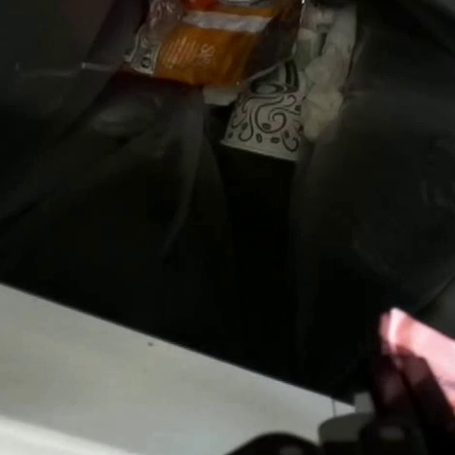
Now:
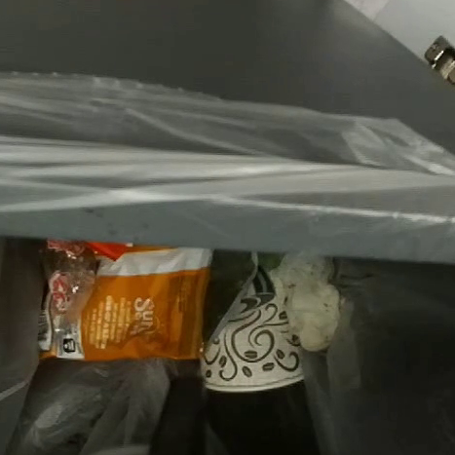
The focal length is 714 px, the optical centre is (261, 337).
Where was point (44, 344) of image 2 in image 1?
[128, 57]
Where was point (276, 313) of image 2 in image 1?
[294, 103]
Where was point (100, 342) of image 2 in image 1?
[169, 64]
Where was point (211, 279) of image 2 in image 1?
[259, 48]
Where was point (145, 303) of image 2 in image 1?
[209, 48]
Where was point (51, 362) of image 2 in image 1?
[126, 75]
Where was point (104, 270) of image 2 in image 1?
[189, 17]
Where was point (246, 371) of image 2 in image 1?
[259, 138]
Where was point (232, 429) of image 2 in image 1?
[233, 179]
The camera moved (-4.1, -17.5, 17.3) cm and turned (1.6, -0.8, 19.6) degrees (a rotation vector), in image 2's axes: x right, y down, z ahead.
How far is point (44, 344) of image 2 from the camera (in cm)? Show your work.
Same point in image 1: (128, 57)
Lens distortion: small
Without the rotation = (128, 57) rotated by (-1.6, 0.8, -19.6) degrees = (58, 138)
Parallax in y = 138 - 344 = -206 px
Pixels from centre = 138 - 337 = -199 px
Depth = (focal length × move down - pixels from centre × move ahead) / parallax = (714 × (-17.5) - (-199) × 17.3) / (-206) = (-12495 - (-3442.7)) / (-206) = -9052.3 / (-206) = 43.9 cm
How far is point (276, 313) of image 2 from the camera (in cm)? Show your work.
Same point in image 1: (294, 103)
Lens distortion: small
Without the rotation = (294, 103) rotated by (-1.6, 0.8, -19.6) degrees = (227, 125)
Parallax in y = 125 - 313 = -188 px
Pixels from centre = 125 - 337 = -212 px
Depth = (focal length × move down - pixels from centre × move ahead) / parallax = (714 × (-17.5) - (-212) × 17.3) / (-188) = (-12495 - (-3667.6)) / (-188) = -8827.4 / (-188) = 47.0 cm
